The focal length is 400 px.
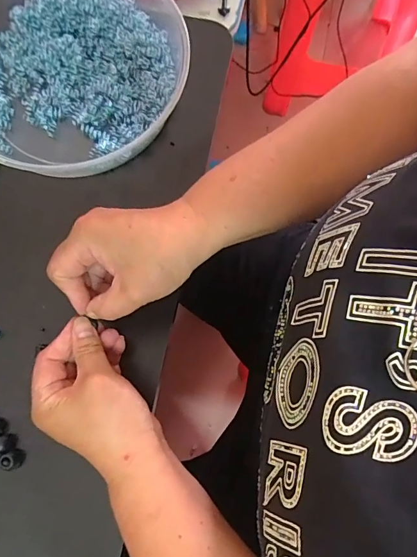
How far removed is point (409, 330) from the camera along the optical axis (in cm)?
17.5

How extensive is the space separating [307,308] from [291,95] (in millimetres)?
1107

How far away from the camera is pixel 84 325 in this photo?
0.302 meters

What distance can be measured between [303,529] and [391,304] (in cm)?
11.3

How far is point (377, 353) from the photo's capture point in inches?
7.16

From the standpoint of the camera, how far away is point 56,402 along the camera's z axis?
274mm

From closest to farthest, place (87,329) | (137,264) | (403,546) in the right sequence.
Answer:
1. (403,546)
2. (137,264)
3. (87,329)

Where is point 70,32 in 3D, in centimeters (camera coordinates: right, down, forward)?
(-13.5, -23.9, 41.5)

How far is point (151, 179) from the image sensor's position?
0.404m

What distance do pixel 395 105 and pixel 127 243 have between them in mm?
207

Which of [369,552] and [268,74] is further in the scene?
[268,74]

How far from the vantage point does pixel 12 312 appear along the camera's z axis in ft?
1.177

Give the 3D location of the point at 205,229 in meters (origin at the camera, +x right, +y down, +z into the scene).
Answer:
(-0.002, -0.033, 0.279)

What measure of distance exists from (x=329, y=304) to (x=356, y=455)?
7.6cm

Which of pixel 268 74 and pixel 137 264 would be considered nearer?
pixel 137 264

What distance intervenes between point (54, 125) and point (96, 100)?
0.153 ft

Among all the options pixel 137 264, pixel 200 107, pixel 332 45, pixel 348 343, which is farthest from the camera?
pixel 332 45

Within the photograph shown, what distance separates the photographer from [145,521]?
245 millimetres

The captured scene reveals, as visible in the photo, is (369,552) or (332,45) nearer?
(369,552)

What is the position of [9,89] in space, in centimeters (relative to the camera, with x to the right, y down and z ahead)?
(-19.5, -18.3, 41.0)

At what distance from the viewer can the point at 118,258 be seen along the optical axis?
0.273m

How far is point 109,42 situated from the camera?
0.412 meters

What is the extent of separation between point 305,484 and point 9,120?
0.408m
